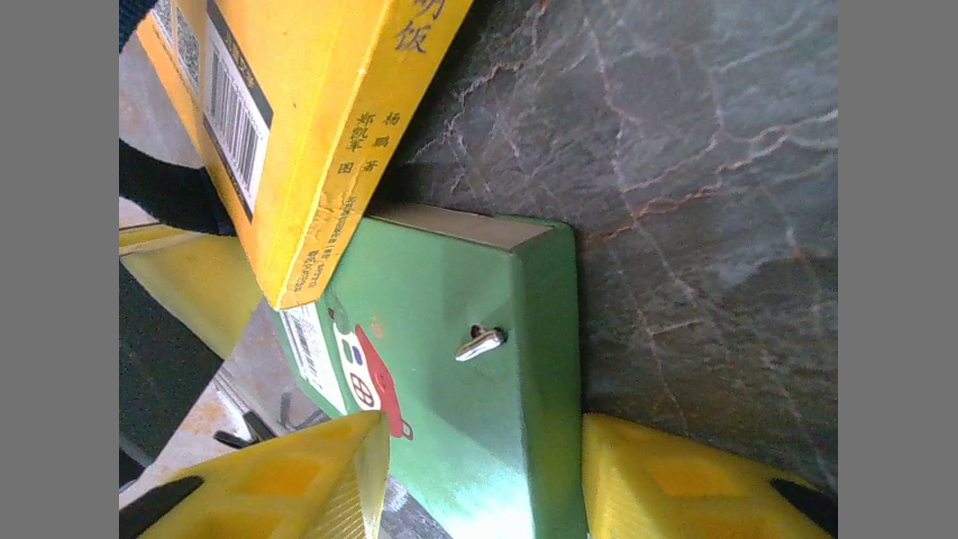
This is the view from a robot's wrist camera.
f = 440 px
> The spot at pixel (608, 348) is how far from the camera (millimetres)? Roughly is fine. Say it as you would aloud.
seventy-nine millimetres
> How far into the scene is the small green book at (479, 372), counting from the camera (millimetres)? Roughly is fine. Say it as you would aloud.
eighty-one millimetres
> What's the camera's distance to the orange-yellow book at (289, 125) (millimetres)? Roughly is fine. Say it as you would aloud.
eighty millimetres
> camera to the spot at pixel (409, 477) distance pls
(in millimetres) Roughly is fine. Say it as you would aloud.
one hundred twenty-four millimetres
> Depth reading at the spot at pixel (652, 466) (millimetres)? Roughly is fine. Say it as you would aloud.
sixty-eight millimetres
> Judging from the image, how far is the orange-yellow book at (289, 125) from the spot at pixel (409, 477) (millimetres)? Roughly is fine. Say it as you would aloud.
ninety-eight millimetres
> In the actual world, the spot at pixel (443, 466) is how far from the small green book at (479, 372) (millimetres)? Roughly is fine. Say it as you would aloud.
thirty-eight millimetres
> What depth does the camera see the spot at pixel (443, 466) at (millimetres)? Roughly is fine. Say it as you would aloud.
one hundred five millimetres
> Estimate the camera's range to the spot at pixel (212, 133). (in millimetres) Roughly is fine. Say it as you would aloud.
one hundred fourteen millimetres
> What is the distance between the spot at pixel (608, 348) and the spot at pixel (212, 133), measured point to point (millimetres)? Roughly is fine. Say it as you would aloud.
one hundred eleven millimetres
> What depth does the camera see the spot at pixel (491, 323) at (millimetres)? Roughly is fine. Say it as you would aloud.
seventy-four millimetres
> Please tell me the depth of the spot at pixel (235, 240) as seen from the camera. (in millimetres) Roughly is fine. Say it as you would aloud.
one hundred twenty-six millimetres
